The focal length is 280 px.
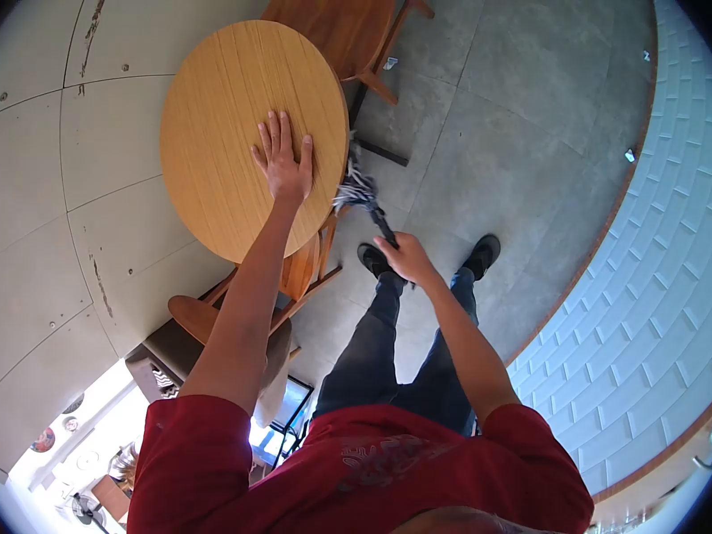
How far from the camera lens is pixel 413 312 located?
1461 millimetres

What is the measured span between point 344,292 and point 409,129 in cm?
91.4

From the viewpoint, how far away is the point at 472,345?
1.432 feet

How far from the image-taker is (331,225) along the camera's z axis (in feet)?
3.469

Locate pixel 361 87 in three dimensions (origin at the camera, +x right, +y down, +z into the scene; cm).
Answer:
(2.7, -74.7, 96.4)

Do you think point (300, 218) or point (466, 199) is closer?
point (300, 218)

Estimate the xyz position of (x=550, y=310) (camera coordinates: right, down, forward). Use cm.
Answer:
(94.2, 21.1, 107.2)

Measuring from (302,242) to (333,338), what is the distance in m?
1.289

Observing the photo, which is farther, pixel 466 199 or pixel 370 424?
pixel 466 199

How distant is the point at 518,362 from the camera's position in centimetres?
113.2

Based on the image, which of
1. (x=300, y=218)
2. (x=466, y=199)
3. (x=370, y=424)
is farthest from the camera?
(x=466, y=199)

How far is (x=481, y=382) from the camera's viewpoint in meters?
0.400

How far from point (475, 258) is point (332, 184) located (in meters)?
0.808

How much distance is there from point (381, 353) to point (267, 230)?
48.7 centimetres

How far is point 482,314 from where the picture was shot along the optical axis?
4.150ft

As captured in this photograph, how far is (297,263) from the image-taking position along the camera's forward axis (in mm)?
968

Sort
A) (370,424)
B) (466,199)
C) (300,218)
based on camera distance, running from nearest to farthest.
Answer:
(370,424) < (300,218) < (466,199)

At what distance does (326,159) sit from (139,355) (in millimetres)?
2600

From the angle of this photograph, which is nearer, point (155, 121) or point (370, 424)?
point (370, 424)

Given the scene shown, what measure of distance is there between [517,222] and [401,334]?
912 mm

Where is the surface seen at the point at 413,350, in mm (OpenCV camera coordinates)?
(338, 486, 1530)

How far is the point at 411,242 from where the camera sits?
0.508 metres

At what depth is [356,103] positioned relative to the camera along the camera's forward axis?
3.296ft
